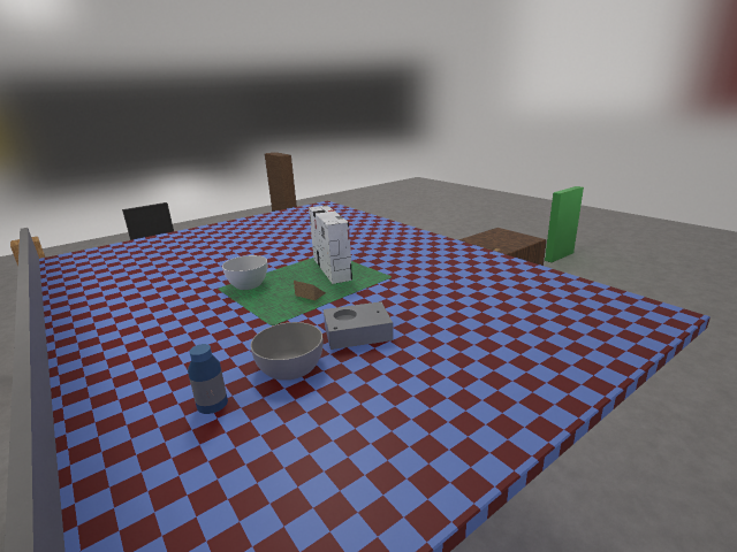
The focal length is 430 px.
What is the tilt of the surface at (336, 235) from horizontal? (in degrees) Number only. 90
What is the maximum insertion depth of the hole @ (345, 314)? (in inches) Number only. 0.5
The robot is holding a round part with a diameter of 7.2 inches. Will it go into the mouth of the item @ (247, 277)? no
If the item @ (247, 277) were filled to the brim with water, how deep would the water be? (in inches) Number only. 2.2
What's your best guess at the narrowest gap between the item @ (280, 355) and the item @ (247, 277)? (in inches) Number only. 11.3
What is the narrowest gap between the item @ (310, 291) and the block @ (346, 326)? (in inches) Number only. 5.0
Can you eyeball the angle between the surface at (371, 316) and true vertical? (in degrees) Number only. 90
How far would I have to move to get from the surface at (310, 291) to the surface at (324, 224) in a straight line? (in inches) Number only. 6.9
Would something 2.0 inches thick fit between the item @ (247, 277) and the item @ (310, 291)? yes
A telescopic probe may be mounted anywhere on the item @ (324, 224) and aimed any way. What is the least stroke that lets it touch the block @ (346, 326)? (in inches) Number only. 8.2
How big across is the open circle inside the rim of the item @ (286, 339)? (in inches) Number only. 4.7
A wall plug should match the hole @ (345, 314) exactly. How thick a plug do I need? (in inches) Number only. 1.8
